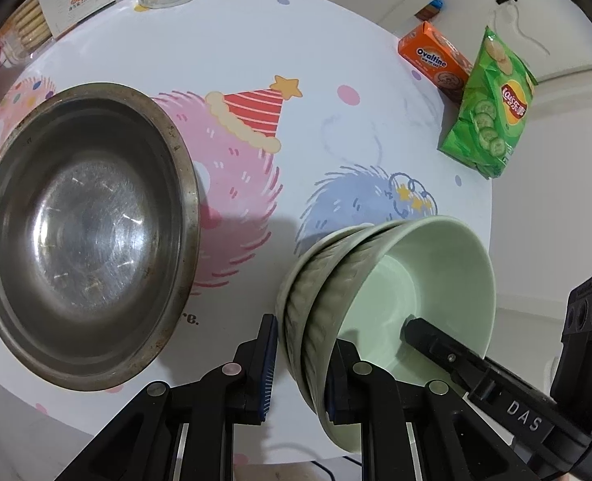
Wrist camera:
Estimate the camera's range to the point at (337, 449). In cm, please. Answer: The camera is 20.2 cm from the point at (337, 449).
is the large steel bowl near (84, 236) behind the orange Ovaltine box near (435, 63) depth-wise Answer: No
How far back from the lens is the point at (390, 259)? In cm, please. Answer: Maybe 14.0 cm.
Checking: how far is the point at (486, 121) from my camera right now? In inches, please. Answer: About 8.0 in.
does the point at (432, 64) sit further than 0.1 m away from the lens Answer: Yes
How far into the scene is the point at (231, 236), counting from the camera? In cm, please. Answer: Roughly 17.6 cm.
